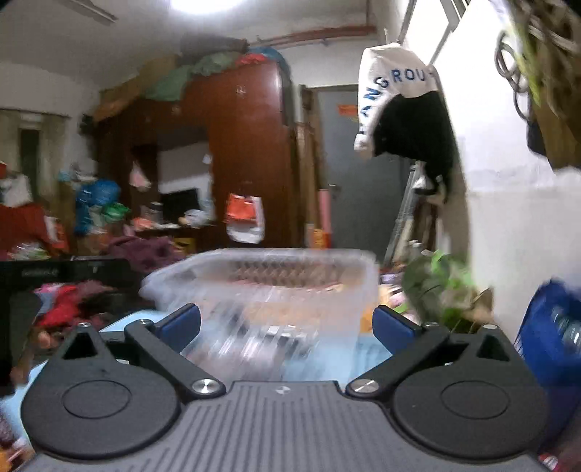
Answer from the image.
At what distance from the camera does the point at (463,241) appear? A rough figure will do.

approx. 105 cm

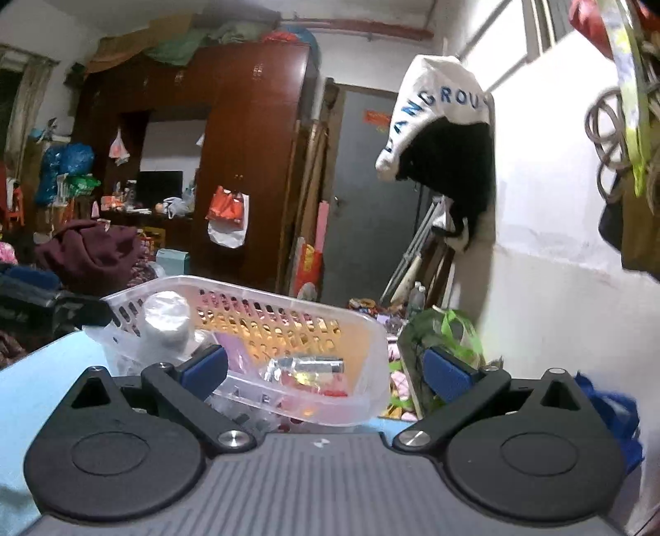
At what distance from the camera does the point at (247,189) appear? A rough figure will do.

approx. 231 cm

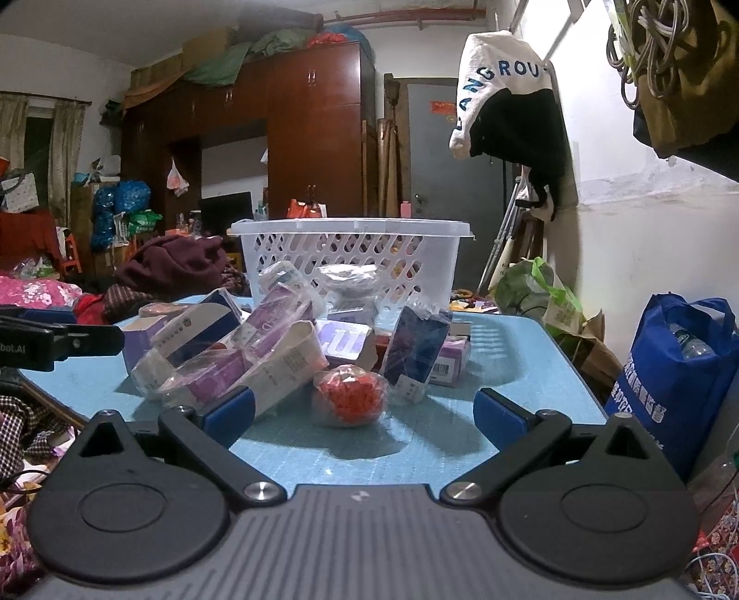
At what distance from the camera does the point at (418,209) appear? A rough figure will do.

approx. 269 cm

